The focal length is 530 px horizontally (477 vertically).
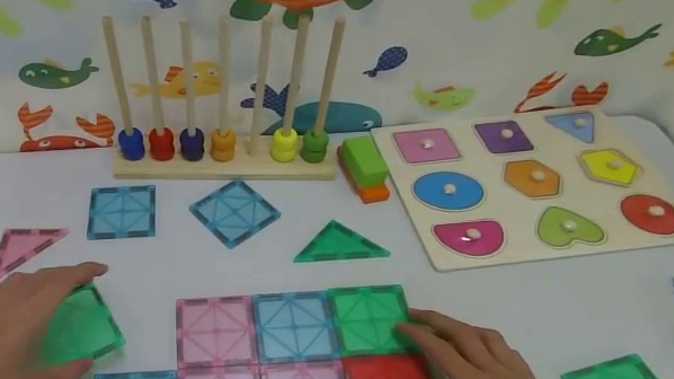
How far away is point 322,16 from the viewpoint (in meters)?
0.544

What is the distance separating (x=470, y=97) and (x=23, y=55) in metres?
0.516

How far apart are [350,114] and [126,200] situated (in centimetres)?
29.6

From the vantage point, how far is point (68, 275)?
39.3cm

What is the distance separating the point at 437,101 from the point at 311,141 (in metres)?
0.171

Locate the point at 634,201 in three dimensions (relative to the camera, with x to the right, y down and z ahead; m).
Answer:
(0.314, 0.015, 0.674)

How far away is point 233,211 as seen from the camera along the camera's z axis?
587 millimetres

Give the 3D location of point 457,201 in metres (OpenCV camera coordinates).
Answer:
(0.129, 0.015, 0.641)

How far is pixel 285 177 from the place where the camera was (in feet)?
2.078

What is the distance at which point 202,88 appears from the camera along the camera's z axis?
1.832ft

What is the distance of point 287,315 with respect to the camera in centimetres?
51.7

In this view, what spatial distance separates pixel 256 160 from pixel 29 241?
0.281 metres

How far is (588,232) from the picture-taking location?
0.635m

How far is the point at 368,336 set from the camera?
0.519 metres

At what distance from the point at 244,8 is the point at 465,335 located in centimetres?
38.6

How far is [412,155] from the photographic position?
2.222ft

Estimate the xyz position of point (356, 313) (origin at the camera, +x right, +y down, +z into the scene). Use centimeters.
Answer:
(1.7, 13.3, 53.0)

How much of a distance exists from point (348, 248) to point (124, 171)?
27.8 cm
